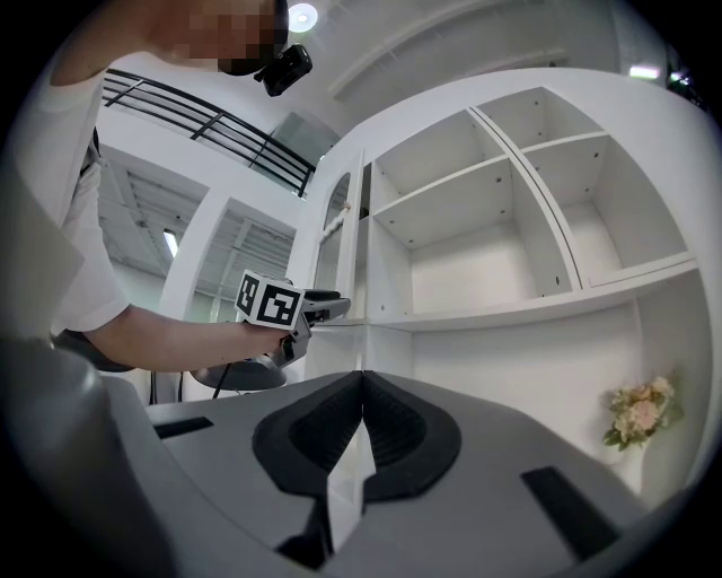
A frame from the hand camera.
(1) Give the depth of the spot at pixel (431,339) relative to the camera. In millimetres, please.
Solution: 505 millimetres.
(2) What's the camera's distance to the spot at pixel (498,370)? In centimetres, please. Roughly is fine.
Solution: 35 centimetres.
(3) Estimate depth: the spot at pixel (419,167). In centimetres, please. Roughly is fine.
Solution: 60 centimetres.
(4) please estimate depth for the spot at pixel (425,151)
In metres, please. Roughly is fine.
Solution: 0.53 metres.
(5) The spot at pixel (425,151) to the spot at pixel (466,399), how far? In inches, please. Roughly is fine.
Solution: 30 inches.
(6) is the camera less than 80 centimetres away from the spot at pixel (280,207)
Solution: No.
